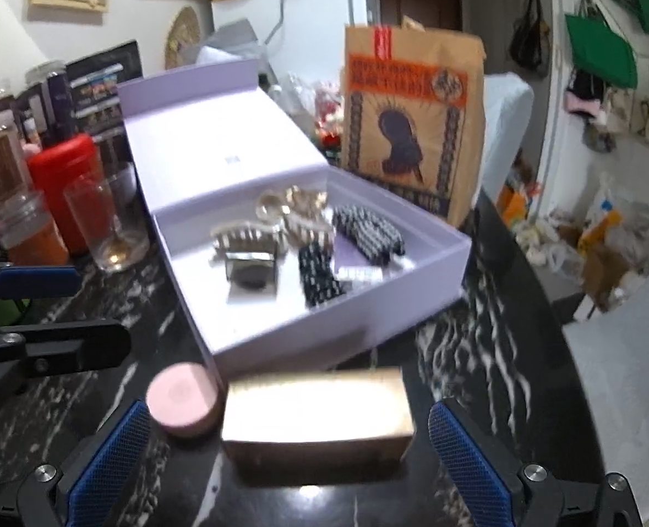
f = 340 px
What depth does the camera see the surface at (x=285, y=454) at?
15.6 cm
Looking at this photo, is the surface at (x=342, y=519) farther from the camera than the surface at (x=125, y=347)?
Yes
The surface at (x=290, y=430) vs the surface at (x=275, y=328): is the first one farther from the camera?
No
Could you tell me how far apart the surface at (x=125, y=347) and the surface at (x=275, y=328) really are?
9.1 cm
